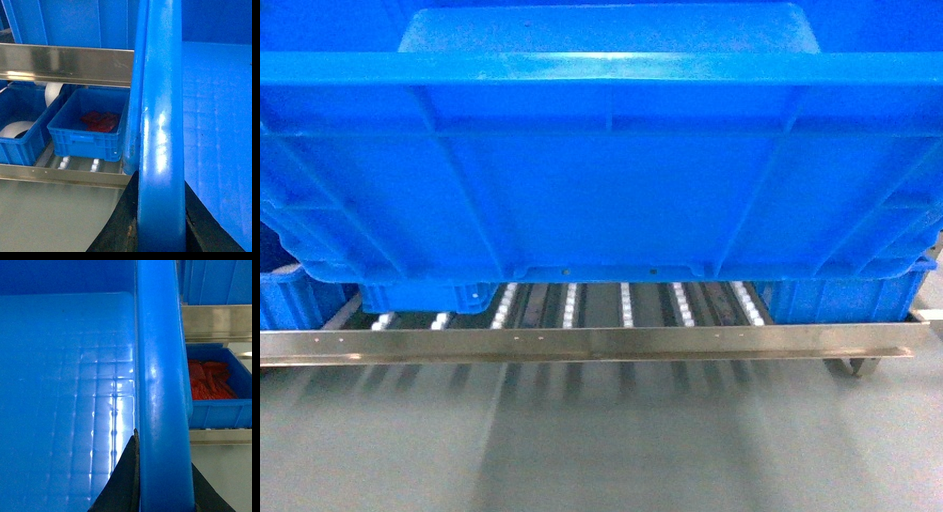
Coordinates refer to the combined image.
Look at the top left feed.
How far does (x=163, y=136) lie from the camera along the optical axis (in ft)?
0.254

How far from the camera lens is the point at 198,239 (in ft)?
0.203

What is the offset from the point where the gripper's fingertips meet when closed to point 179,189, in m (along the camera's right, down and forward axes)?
(0.005, -0.003, -0.027)

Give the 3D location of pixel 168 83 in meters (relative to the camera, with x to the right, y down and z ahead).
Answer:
(0.017, -0.017, 0.085)

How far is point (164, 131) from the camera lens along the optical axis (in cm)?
7.8

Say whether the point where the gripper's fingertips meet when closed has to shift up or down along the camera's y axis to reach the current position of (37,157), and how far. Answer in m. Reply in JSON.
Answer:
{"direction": "down", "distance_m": 0.114}

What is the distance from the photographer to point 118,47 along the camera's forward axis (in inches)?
21.19

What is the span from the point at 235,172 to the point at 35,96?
3.704 ft

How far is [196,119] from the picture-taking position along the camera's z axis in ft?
0.824

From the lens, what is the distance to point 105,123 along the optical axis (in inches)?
44.60

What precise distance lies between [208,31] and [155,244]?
10.36 inches

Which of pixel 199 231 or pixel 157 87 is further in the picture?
pixel 157 87

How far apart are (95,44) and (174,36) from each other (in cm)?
48.4

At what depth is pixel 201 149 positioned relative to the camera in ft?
0.773

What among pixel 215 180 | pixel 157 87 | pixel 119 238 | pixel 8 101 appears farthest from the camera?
pixel 8 101

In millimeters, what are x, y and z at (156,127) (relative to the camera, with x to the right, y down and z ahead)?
(11, 1, 79)

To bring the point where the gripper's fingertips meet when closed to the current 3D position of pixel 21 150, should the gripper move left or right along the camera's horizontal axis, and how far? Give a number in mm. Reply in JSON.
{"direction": "left", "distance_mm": 432}

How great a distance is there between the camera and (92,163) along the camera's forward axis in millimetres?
963

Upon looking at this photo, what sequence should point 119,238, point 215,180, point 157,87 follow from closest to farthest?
1. point 119,238
2. point 157,87
3. point 215,180

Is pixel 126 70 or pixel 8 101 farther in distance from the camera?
pixel 8 101

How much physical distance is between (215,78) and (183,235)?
24.6cm

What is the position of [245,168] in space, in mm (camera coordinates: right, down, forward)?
(131, 47, 226)

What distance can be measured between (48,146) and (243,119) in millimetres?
899

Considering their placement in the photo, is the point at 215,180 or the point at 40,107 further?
the point at 40,107

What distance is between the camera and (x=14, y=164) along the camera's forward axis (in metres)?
0.912

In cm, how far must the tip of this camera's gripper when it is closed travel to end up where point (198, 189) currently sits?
13.7

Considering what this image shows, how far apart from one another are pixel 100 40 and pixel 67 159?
1.979 ft
